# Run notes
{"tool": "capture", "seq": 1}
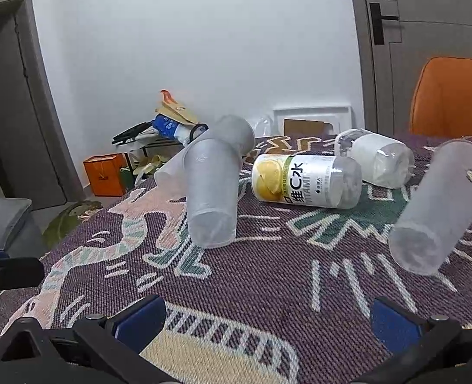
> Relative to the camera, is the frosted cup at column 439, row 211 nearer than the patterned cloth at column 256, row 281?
yes
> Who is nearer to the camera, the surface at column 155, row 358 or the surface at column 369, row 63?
the surface at column 155, row 358
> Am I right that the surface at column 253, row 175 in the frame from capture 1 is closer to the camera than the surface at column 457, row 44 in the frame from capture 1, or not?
yes
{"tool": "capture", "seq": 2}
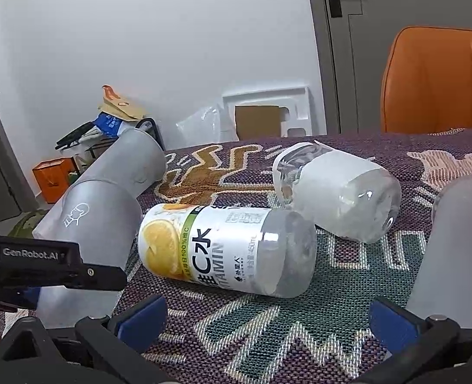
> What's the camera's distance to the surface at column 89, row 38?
168.4 cm
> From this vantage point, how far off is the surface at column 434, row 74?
53.4 cm
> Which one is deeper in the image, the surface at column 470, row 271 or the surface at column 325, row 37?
the surface at column 325, row 37
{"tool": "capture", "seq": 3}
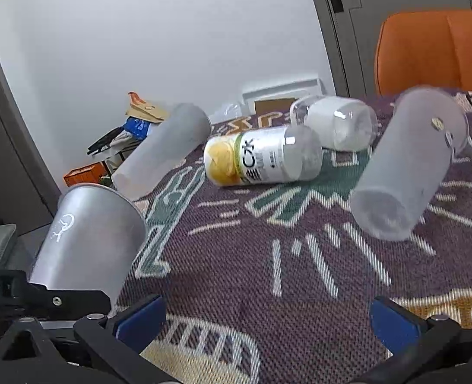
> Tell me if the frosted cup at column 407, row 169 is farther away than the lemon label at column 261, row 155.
no
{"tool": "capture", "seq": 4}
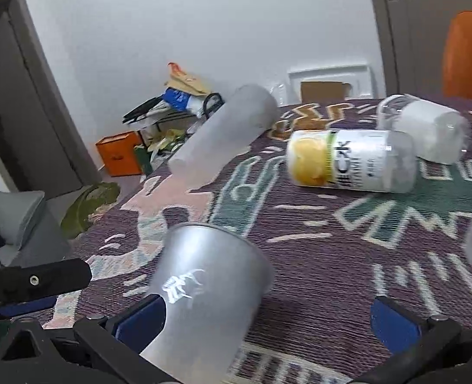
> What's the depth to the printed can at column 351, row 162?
28.5 cm
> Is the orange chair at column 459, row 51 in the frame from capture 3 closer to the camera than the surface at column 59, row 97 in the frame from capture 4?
yes
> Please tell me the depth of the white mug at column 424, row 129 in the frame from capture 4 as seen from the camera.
29.6 cm
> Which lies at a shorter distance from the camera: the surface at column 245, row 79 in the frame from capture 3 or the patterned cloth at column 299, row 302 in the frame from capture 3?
the patterned cloth at column 299, row 302 in the frame from capture 3
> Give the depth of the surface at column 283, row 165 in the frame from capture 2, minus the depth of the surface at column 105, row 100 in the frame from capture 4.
-206.2 cm
